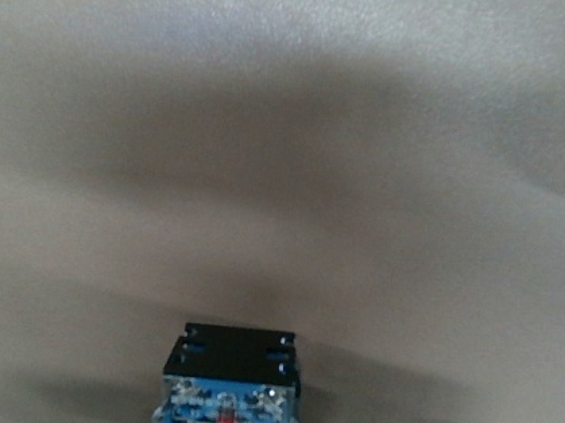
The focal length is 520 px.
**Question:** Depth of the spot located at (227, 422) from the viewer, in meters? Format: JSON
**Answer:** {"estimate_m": 0.124}

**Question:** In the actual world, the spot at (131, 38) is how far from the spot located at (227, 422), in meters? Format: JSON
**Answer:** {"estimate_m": 0.096}

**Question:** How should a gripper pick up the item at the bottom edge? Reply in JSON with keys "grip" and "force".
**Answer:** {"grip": "close on two opposite sides of the body", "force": "gentle"}

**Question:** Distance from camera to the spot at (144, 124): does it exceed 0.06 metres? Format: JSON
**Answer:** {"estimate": true}

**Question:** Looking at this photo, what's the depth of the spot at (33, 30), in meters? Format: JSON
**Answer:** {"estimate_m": 0.127}

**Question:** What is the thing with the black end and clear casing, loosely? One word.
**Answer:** Component

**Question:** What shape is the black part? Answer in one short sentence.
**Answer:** It is roughly rectangular, with small notches at its sides.

